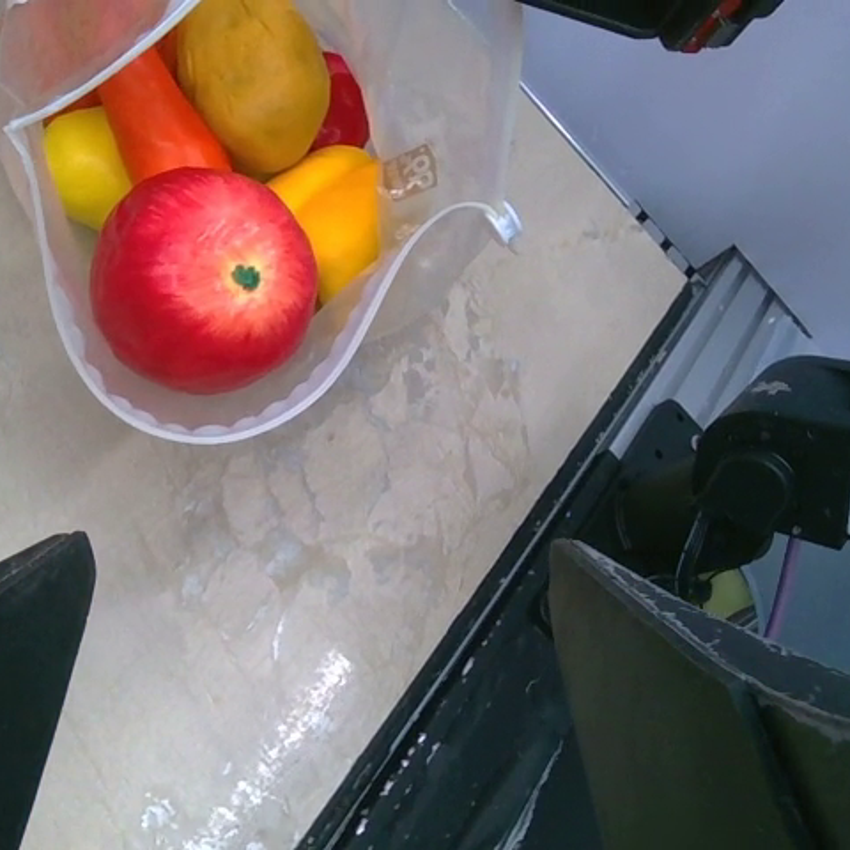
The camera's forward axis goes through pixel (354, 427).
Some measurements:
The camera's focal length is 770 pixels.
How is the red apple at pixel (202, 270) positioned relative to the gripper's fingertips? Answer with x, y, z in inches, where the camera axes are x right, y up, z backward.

(-1.6, 2.9, -3.6)

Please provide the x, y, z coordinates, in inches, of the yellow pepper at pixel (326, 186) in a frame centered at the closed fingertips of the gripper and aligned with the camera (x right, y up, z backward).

(-0.2, 5.0, -6.9)

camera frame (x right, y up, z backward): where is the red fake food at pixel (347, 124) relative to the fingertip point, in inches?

(0.2, 6.3, -7.6)

